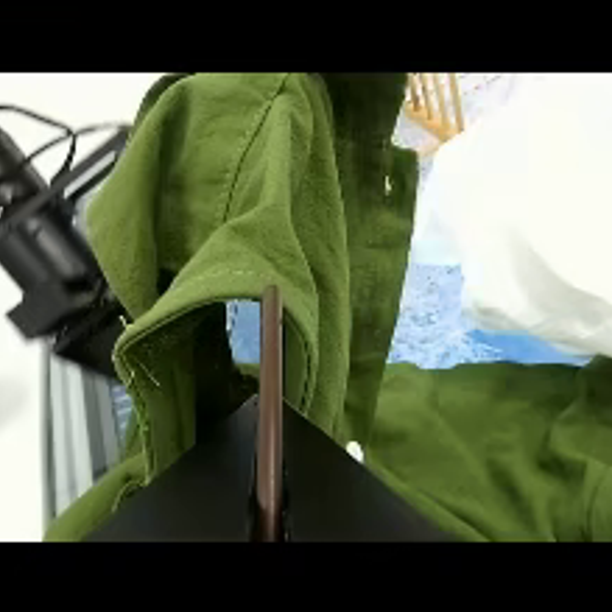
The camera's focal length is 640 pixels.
What distance is there between the surface at (398, 401) and the surface at (571, 487), in centimeters? Leave out the unit.
Answer: 15.6
what depth is the surface at (395, 437) at
Measure in centimeters. Leave out the unit.
Answer: 49.1
Has the surface at (560, 451) got more than 23 centimeters of space between it and the camera? Answer yes or no.
Answer: Yes
